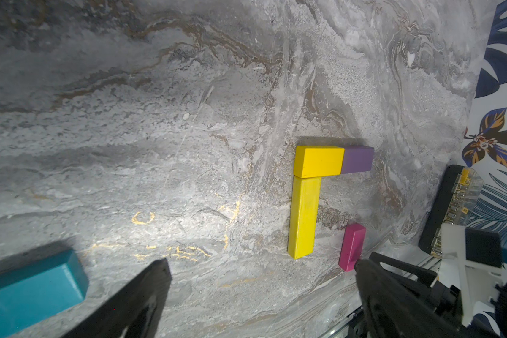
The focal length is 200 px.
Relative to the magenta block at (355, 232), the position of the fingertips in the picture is lower.
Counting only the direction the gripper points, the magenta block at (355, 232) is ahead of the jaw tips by 144 millimetres.
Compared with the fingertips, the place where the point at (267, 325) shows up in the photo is lower.
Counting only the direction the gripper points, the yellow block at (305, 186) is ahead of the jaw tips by 112 millimetres.
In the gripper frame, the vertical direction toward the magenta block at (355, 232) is down.
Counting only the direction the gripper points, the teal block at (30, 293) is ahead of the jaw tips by 7 millimetres.
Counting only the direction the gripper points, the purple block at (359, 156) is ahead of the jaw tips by 157 millimetres.
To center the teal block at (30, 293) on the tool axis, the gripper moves 133 millimetres left and 27 millimetres down.
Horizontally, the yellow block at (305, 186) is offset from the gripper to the right.
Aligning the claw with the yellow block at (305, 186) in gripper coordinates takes 45 millimetres right and 30 millimetres down.
